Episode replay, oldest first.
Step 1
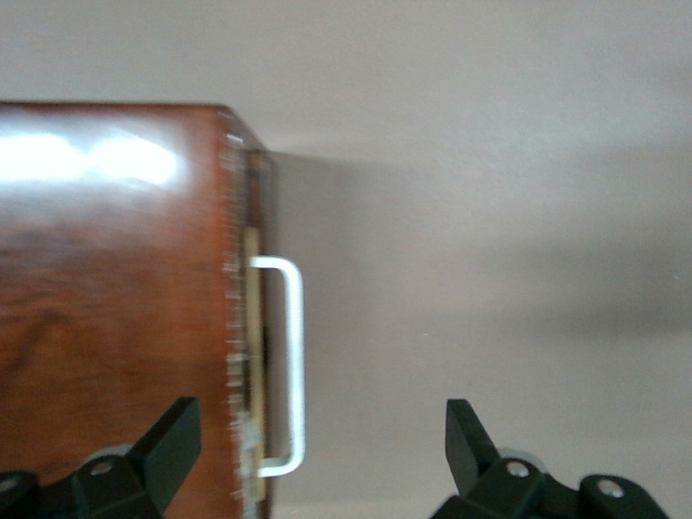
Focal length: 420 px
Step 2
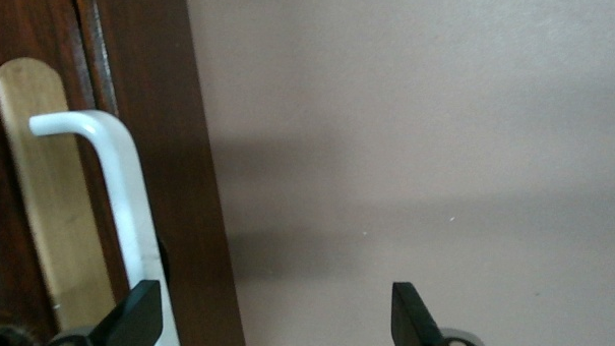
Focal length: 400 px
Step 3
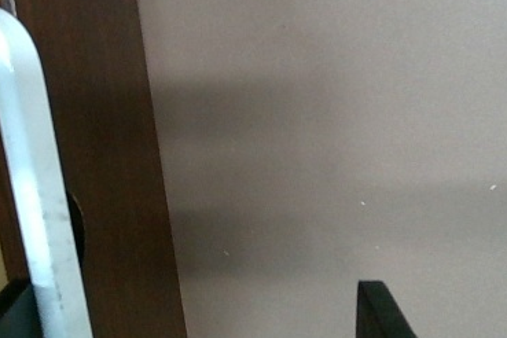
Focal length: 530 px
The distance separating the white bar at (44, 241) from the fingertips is 6 cm.
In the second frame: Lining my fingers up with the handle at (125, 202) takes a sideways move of 5 cm to the left.
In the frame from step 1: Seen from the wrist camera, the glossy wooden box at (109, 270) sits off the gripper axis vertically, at 5 cm up.
